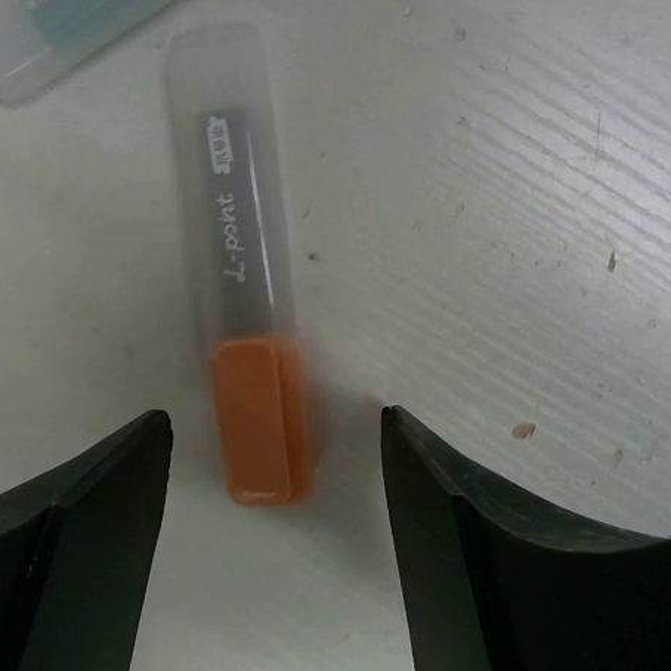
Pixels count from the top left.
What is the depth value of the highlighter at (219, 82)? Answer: ~142 millimetres
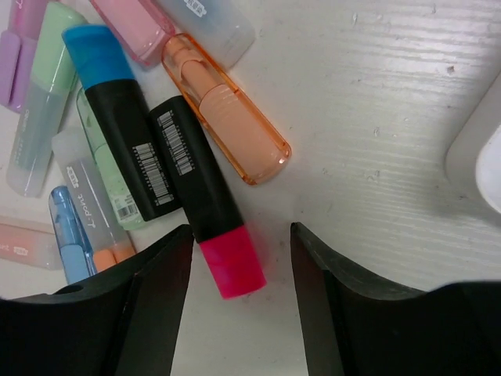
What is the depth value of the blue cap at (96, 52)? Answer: ~157 millimetres
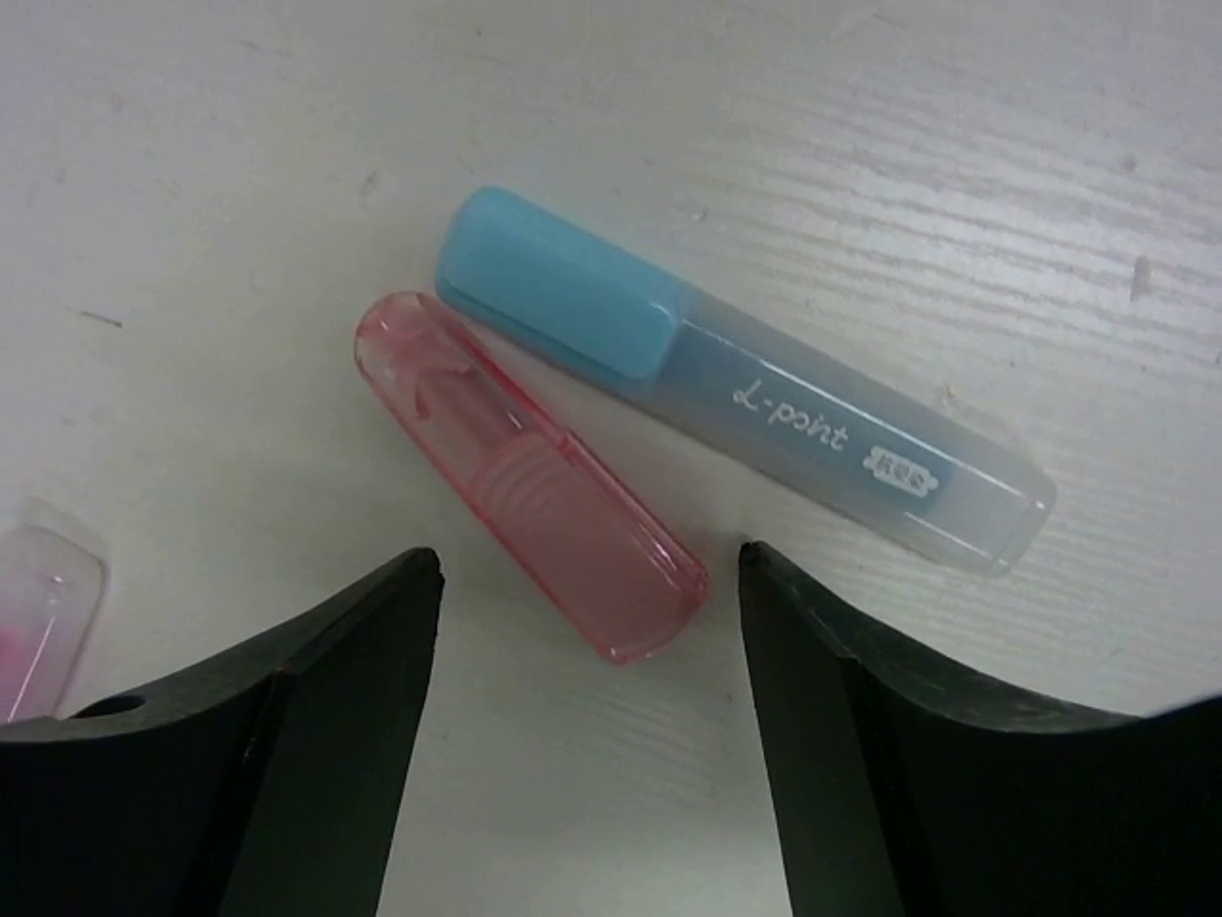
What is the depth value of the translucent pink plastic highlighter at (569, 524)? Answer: ~146 millimetres
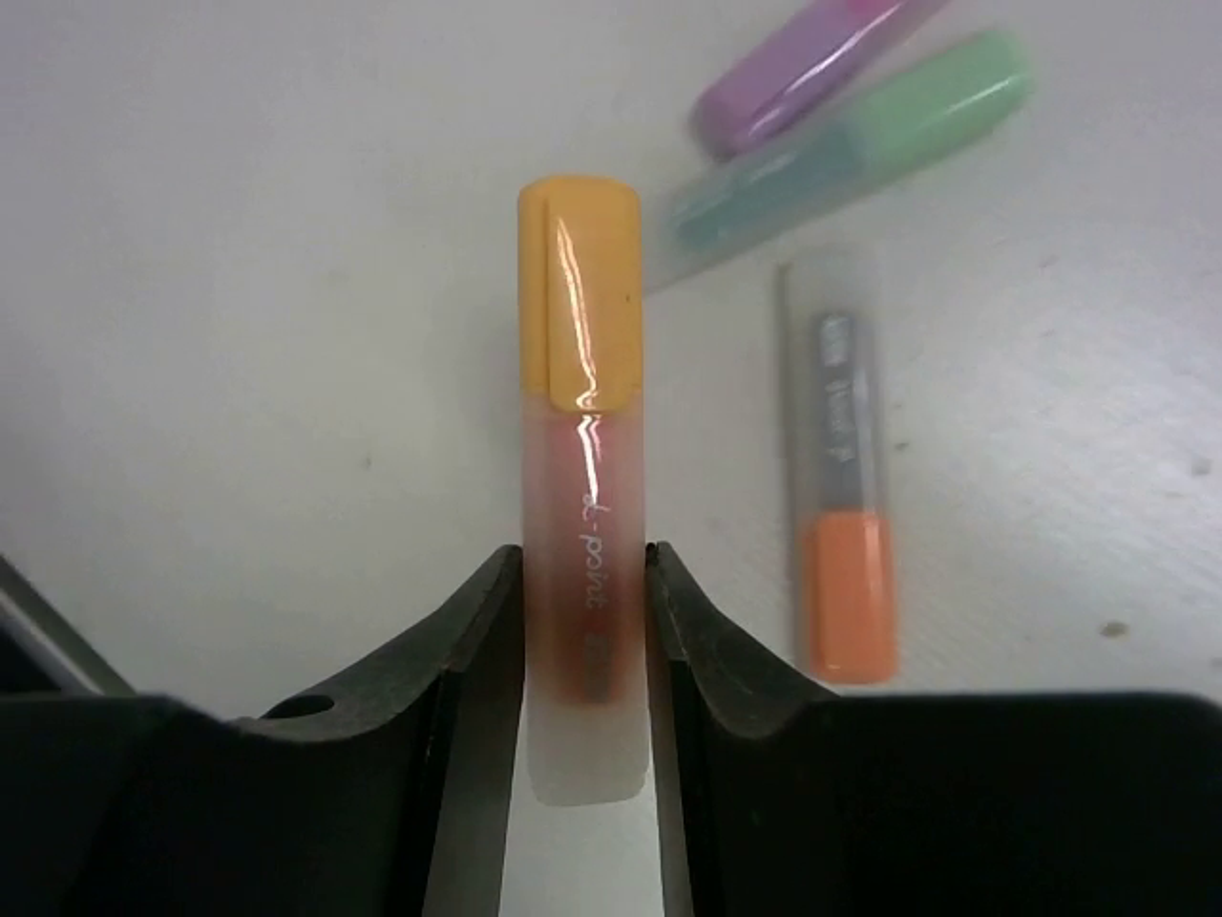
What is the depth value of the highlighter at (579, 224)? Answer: ~133 millimetres
